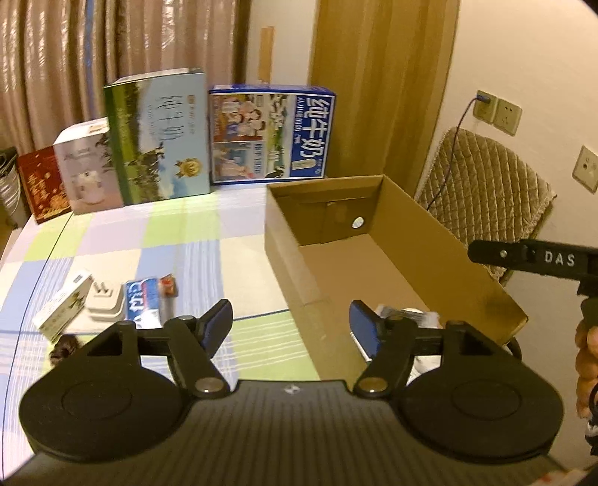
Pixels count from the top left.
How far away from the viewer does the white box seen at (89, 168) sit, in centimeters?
44.7 centimeters

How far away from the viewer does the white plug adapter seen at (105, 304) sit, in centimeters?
31.2 centimeters

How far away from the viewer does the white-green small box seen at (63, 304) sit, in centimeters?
28.8 centimeters

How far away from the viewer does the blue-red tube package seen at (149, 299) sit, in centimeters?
32.1 centimeters

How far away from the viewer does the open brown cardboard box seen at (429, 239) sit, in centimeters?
37.5 centimeters

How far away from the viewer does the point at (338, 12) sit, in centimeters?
51.2 centimeters

